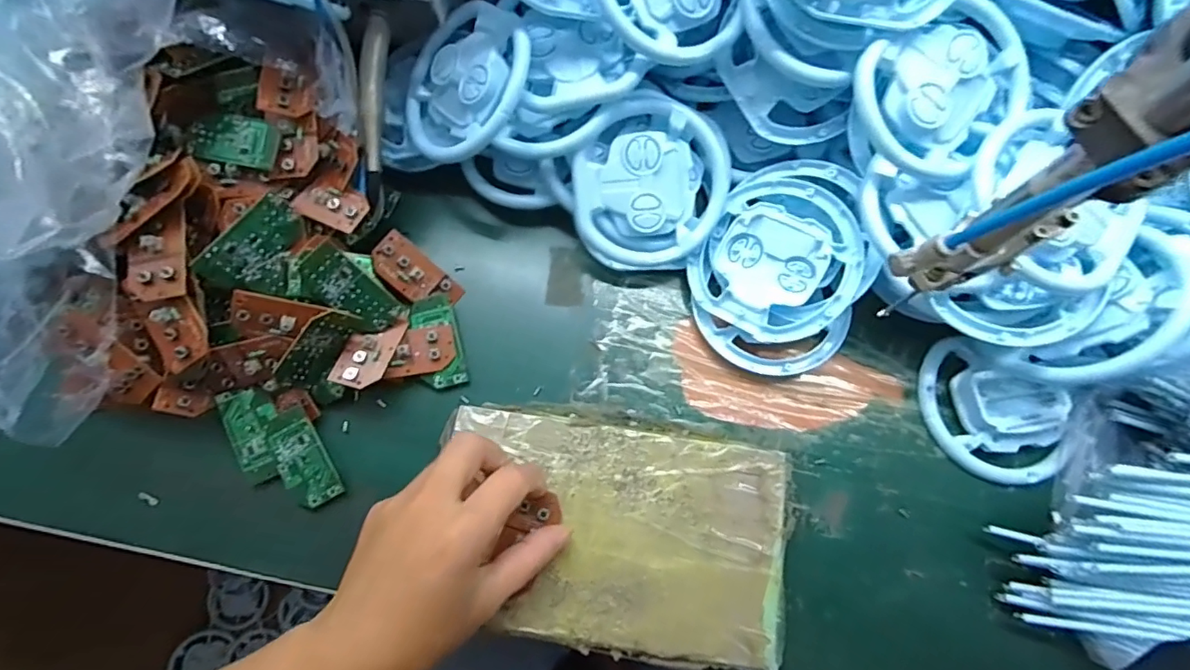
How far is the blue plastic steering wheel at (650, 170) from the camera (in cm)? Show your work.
Opposite edges: (650, 91), (650, 270)
Actual size: about 11.7 cm
Size in the image = 270 - 91 = 179 px
Focal length: about 540 px
Distance from the camera = focal length * actual size / size in the image = 540 * 11.7 / 179 = 35.3 cm
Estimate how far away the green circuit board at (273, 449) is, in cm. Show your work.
Opposite edges: (248, 388), (308, 509)
Actual size: about 8.3 cm
Size in the image = sqrt((308 - 248)^2 + (509 - 388)^2) = 135 px
Distance from the camera = focal length * actual size / size in the image = 540 * 8.3 / 135 = 33.2 cm
